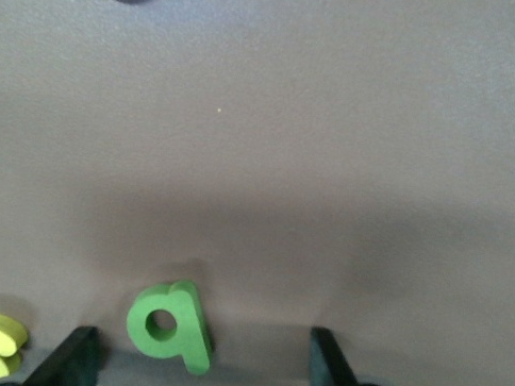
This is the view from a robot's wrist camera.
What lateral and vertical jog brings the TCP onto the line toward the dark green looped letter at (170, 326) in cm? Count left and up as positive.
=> (1.1, 1.5)
